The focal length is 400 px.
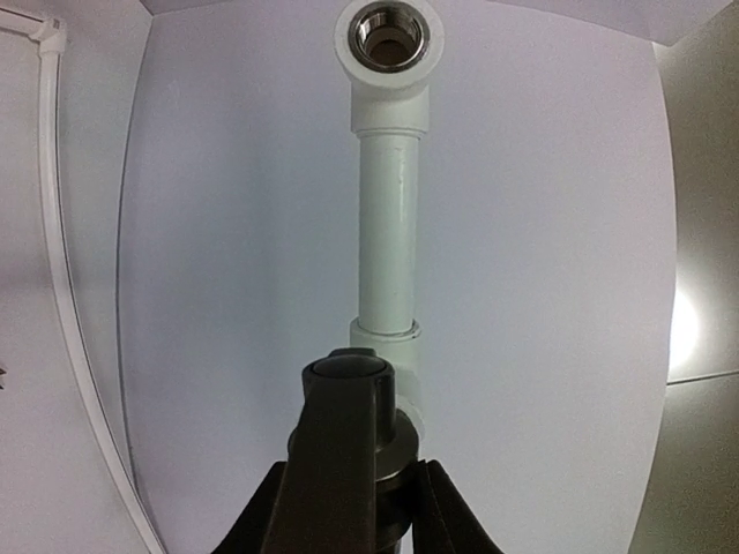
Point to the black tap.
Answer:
(344, 462)

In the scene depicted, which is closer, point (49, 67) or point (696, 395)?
point (49, 67)

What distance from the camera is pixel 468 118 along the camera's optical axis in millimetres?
534

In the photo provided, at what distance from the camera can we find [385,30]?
11.7 centimetres

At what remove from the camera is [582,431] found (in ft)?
1.780

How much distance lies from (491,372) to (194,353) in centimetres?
43.4

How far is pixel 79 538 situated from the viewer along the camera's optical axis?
353mm

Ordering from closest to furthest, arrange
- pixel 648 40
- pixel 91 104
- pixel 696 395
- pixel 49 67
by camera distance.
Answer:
pixel 49 67, pixel 91 104, pixel 648 40, pixel 696 395

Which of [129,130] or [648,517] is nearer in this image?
[129,130]

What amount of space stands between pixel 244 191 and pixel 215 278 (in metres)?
0.131

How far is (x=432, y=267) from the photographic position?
53.8 cm

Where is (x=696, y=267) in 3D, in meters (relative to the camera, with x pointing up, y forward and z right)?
(0.019, 0.545, 0.611)

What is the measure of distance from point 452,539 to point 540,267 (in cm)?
54.2

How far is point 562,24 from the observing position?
529mm

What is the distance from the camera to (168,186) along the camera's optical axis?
1.764 ft

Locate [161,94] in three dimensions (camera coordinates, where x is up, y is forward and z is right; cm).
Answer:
(29.5, 53.4, -32.1)

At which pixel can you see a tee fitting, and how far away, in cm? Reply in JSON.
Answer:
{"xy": [388, 347], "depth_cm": 16.8}

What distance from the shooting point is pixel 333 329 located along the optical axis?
539 millimetres

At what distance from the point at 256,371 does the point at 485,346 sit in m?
0.327
